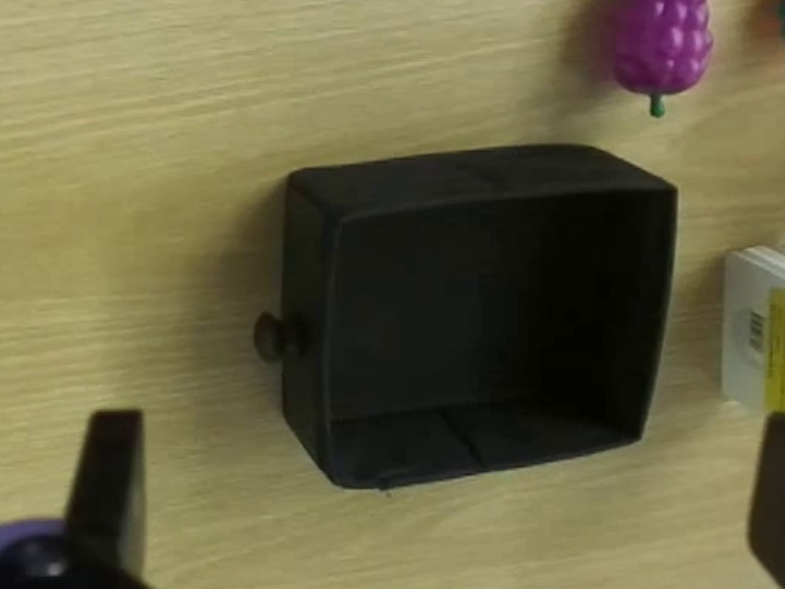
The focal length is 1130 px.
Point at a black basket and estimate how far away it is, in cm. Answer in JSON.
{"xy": [463, 339], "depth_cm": 57.9}
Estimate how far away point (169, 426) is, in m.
0.570
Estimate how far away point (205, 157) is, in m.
0.519
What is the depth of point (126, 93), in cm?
49.8
